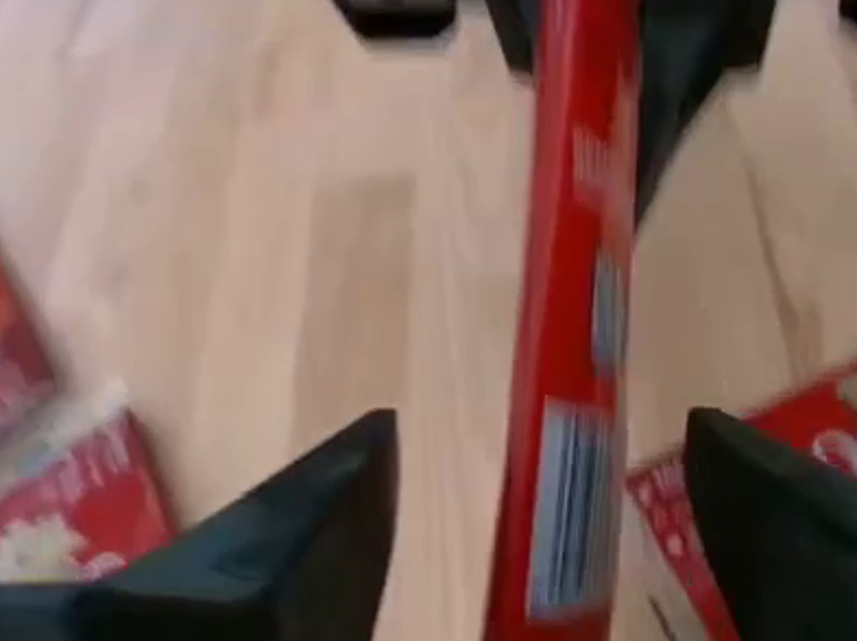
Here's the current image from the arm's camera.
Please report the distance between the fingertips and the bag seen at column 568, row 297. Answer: Approximately 27 millimeters.
